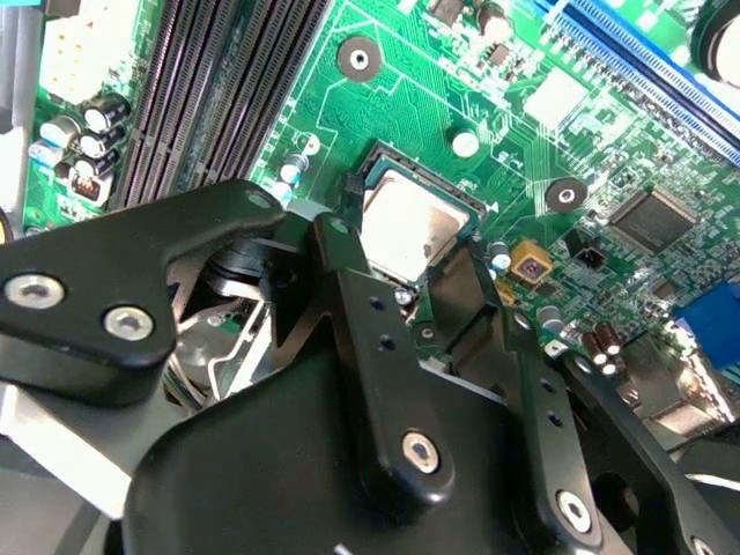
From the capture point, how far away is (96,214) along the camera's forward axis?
0.165 meters

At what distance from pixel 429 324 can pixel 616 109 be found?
0.097 meters

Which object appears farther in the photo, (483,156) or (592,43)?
(483,156)

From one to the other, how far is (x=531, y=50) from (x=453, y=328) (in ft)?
0.251

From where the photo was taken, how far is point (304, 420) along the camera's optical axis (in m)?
0.069

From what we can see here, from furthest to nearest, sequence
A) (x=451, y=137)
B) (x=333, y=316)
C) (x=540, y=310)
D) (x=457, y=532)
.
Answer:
(x=540, y=310)
(x=451, y=137)
(x=333, y=316)
(x=457, y=532)

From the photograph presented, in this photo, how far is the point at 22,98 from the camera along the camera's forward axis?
0.149 meters

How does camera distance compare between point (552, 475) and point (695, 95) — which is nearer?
point (552, 475)

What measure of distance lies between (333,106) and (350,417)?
3.71 inches

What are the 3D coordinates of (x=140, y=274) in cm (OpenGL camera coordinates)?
(-3.6, 0.0, -7.1)

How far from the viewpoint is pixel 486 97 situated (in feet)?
0.413

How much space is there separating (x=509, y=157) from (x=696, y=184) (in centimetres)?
5.7

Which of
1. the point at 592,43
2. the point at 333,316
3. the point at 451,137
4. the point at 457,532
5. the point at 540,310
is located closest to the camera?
the point at 457,532

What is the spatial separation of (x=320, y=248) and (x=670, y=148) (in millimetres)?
105

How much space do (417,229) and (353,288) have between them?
63 mm

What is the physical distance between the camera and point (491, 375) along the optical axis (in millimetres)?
107

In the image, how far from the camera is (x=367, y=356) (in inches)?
2.98

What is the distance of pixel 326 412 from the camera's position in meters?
0.072

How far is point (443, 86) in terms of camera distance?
126mm

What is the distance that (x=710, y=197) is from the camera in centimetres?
13.7

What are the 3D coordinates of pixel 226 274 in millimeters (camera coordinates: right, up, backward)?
(-33, 0, -106)

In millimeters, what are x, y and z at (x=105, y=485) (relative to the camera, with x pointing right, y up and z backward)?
(-34, -27, -58)

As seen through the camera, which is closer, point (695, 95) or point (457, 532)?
point (457, 532)
